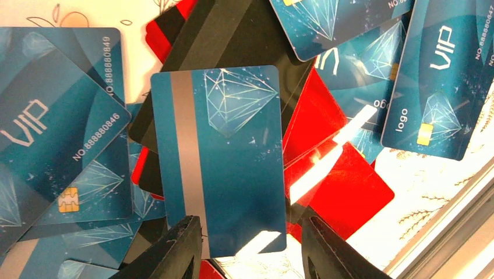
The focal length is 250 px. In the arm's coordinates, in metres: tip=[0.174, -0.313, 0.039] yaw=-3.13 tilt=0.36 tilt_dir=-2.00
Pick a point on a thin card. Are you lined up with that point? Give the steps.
Thin card: pixel (321, 22)
Spot straight below the gripper: (246, 209)
Offset right in the image ≈ 0.034 m
Offset up in the image ≈ 0.081 m
Image right, in the arm's axes = (cos(yaw), sin(yaw)) = (cos(-3.13), sin(-3.13)) = (-1.000, -0.012)
Image up, in the arm's axes = (-sin(yaw), cos(yaw)) = (0.012, -1.000)
Move = offset right × image right + offset up × image up = 0.034 × (-1.000, -0.012) + 0.081 × (0.012, -1.000) = (-0.033, -0.081) m
Target = tip + move = (0.174, -0.313) + (-0.033, -0.081) = (0.141, -0.394) m
Distance to move = √((-0.033)² + (-0.081)²) = 0.087 m
Lined up (within 0.02 m)? 0.087 ≥ 0.02, so no
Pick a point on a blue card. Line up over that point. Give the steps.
Blue card: pixel (216, 104)
Spot straight below the gripper: (246, 209)
Offset right in the image ≈ -0.011 m
Offset up in the image ≈ 0.048 m
Image right, in the arm's axes = (cos(yaw), sin(yaw)) = (cos(-3.13), sin(-3.13)) = (-1.000, -0.012)
Image up, in the arm's axes = (-sin(yaw), cos(yaw)) = (0.012, -1.000)
Move = offset right × image right + offset up × image up = -0.011 × (-1.000, -0.012) + 0.048 × (0.012, -1.000) = (0.012, -0.048) m
Target = tip + move = (0.174, -0.313) + (0.012, -0.048) = (0.186, -0.361) m
Distance to move = √(0.012² + (-0.048)²) = 0.049 m
Lined up already (within 0.02 m)? 0.049 ≥ 0.02, so no
